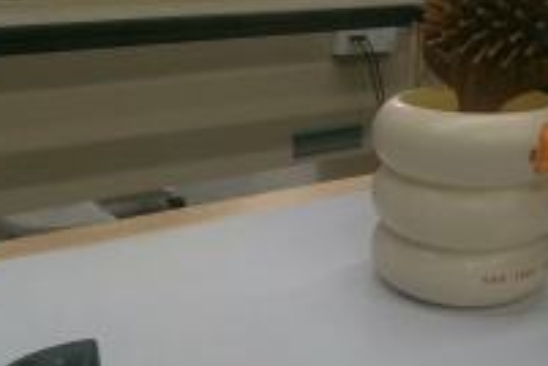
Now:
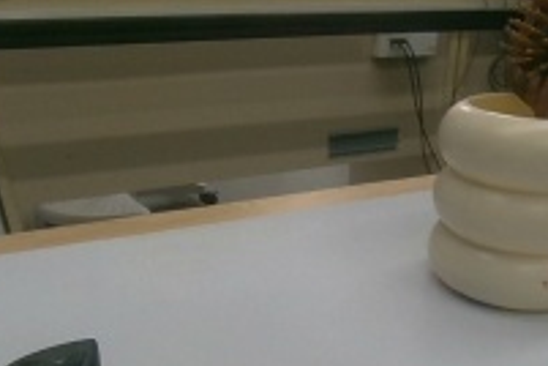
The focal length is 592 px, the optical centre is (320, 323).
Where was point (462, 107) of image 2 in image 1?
[394, 104]
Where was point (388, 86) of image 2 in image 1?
[350, 83]
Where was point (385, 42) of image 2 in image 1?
[344, 39]
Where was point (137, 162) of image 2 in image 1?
[99, 170]
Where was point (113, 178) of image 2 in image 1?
[74, 187]
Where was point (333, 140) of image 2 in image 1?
[297, 140]
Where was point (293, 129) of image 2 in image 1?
[256, 130]
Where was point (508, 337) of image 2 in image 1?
[451, 335]
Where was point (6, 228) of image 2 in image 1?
out of view
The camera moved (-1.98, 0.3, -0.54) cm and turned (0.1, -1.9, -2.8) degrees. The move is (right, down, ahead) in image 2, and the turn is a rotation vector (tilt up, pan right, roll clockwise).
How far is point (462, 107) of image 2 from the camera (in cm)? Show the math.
Same point in image 1: (394, 104)
Lens distortion: small
Corrected for the turn = (394, 104) rotated by (-0.1, 1.9, 2.8) degrees = (425, 108)
Disparity in x = 425 - 462 = -37 px
Pixels from centre = 425 - 320 = 105 px
Depth = (focal length * move right - pixels from centre * move ahead) / disparity = (592 * (-1.98) - 105 * (-0.54)) / (-37) = (-1172.16 - (-56.7)) / (-37) = -1115.46 / (-37) = 30.1 cm
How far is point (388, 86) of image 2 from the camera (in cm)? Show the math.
Same point in image 1: (350, 83)
Lens distortion: small
Corrected for the turn = (350, 83) rotated by (-0.1, 1.9, 2.8) degrees = (381, 86)
Disparity in x = 381 - 388 = -7 px, too small to triangulate
Depth by eye ≈ 154.0 cm
